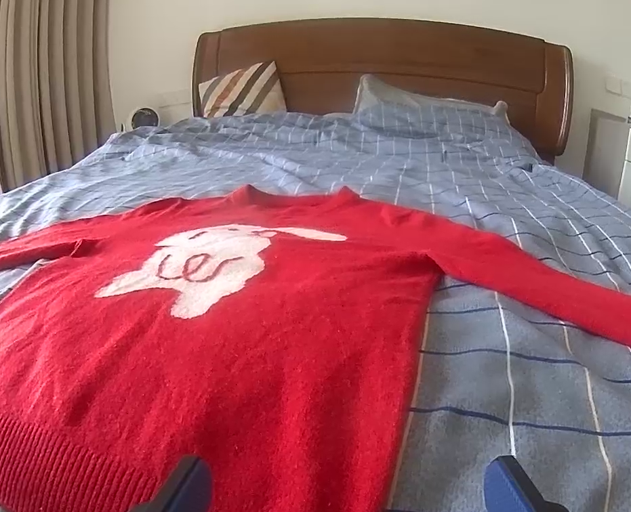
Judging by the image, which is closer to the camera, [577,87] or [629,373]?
[629,373]

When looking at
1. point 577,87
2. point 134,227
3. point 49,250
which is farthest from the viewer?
point 577,87

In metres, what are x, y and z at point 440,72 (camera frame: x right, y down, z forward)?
(0.532, -0.857, 1.711)

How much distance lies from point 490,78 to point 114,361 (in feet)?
6.293

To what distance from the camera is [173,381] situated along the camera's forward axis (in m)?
0.192

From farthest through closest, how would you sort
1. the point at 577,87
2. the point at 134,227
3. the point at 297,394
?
the point at 577,87 → the point at 134,227 → the point at 297,394

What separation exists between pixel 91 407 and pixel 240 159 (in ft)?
2.800

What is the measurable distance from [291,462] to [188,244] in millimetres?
283

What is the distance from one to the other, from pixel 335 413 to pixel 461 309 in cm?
13.3

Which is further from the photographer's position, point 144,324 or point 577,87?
point 577,87

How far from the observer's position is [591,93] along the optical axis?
5.405ft

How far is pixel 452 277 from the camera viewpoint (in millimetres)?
314

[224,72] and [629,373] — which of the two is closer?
[629,373]

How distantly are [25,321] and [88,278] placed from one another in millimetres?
71

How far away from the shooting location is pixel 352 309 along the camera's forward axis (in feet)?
0.811

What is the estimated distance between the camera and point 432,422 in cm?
16.6

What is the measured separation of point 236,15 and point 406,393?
2.305 meters

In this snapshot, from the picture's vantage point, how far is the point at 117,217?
515 mm

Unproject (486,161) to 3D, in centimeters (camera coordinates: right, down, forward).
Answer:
(47.3, -28.8, 110.5)

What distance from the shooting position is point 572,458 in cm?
14.2

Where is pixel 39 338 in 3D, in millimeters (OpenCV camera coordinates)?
(-186, 43, 232)

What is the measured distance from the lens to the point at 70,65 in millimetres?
1964

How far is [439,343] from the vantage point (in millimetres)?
229
